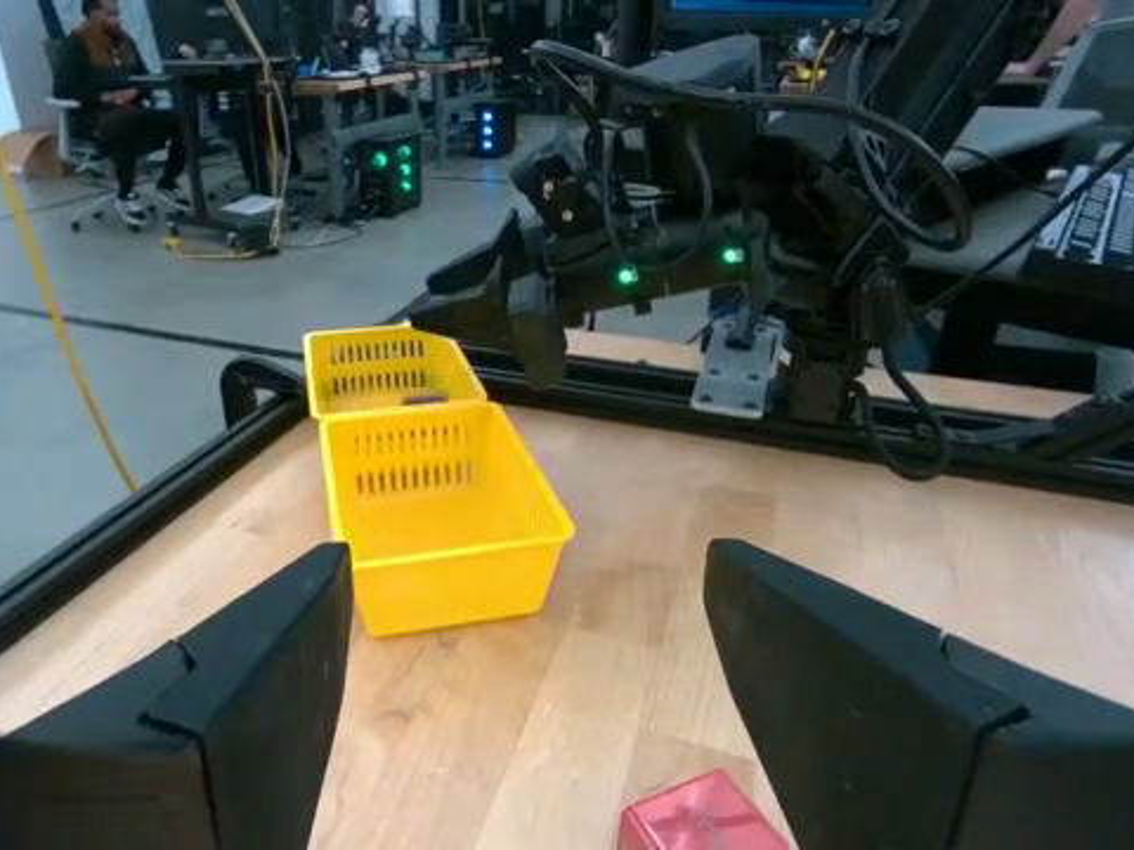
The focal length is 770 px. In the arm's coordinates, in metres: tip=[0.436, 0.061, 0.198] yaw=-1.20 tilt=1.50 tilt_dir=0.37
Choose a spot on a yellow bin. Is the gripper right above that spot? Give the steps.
Yellow bin: at (445, 511)
Going straight down, the gripper lands: below the image
Offset right in the image ~ -0.018 m
Offset up in the image ~ 0.328 m
Image right, in the arm's axes = (cos(yaw), sin(yaw)) = (cos(-1.20), sin(-1.20)) = (0.362, -0.932)
Image up, in the arm's axes = (-sin(yaw), cos(yaw)) = (0.932, 0.362)
Move = offset right * image right + offset up * image up = -0.018 * (0.362, -0.932) + 0.328 * (0.932, 0.362) = (0.299, 0.136) m
Target = tip + move = (0.436, 0.061) + (0.299, 0.136) = (0.735, 0.197) m
Length of the move = sqrt(0.299**2 + 0.136**2) = 0.328 m
Lined up (within 0.02 m)? 0.328 >= 0.02, so no
